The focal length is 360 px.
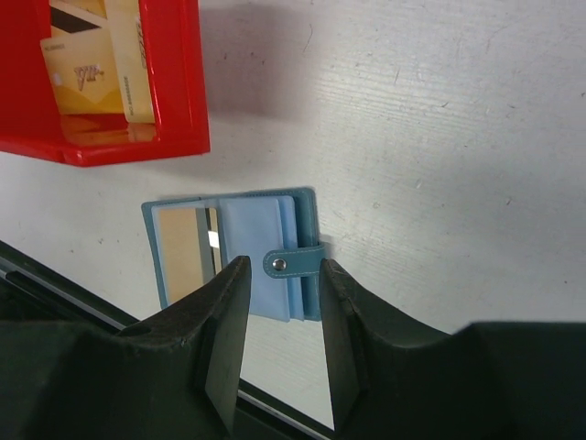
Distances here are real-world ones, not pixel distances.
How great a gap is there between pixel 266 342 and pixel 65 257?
0.259 metres

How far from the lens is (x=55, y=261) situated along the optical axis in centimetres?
41.1

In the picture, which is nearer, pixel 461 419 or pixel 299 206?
pixel 461 419

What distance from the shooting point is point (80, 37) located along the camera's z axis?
0.244 metres

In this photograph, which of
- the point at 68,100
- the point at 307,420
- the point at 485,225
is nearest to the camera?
the point at 485,225

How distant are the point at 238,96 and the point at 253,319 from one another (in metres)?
0.186

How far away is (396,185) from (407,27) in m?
0.100

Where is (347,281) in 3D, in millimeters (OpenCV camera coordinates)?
(17, 19, 111)

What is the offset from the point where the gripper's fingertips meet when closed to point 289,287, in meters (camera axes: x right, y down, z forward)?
(0.002, 0.033, 0.125)

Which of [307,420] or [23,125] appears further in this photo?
[307,420]

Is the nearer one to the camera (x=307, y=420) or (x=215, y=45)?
(x=215, y=45)

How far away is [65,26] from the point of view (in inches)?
9.68

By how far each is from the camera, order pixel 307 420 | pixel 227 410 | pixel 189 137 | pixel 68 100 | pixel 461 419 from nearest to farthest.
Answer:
pixel 461 419 → pixel 227 410 → pixel 189 137 → pixel 68 100 → pixel 307 420

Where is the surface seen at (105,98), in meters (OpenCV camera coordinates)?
(-0.129, -0.084, 0.249)

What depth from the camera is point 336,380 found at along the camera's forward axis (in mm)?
100

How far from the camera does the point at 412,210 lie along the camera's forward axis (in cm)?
24.4

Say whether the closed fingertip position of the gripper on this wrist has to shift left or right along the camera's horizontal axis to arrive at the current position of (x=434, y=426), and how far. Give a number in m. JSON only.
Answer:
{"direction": "right", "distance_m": 0.020}

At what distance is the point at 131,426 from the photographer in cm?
4.5

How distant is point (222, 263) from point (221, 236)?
0.024m

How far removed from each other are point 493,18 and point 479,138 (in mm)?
68

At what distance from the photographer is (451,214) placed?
235 mm

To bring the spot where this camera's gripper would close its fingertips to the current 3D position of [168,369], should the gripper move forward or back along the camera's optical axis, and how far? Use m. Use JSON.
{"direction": "back", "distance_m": 0.101}

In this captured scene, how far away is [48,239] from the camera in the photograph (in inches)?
16.08

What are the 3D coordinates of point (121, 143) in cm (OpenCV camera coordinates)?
(-8.9, -4.0, 18.9)

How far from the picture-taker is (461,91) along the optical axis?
0.721 ft

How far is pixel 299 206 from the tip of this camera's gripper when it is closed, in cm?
12.7

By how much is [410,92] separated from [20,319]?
48.7cm
